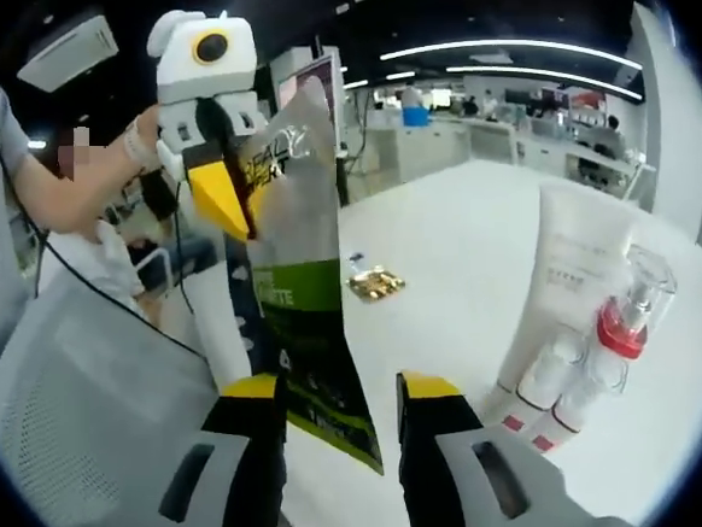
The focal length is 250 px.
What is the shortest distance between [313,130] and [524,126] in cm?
532.9

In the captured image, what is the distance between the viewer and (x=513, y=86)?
3.214 meters

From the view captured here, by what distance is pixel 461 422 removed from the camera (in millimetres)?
68

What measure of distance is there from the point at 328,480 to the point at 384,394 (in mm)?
95

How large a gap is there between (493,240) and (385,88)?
515.7cm

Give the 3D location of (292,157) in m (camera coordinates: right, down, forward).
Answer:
(-0.021, -0.039, 0.087)

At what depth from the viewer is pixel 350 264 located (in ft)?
1.318

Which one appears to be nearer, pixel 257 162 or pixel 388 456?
pixel 257 162

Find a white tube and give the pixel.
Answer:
(571,280)

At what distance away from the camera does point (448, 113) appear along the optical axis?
421.7cm

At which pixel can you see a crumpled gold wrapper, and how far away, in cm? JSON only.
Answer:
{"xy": [375, 285], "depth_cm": 34.7}

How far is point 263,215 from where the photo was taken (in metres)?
0.104

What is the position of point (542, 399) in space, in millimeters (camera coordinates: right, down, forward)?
(105, 74, 96)

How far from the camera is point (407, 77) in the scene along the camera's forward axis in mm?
4046

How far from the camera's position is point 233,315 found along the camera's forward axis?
0.335 metres

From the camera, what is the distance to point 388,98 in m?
4.274

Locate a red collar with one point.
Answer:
[619, 320]

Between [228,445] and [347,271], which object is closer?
[228,445]

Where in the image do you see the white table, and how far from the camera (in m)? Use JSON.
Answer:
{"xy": [443, 261], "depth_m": 0.374}

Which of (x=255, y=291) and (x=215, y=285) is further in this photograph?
(x=215, y=285)

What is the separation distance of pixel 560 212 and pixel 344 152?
1.745 feet
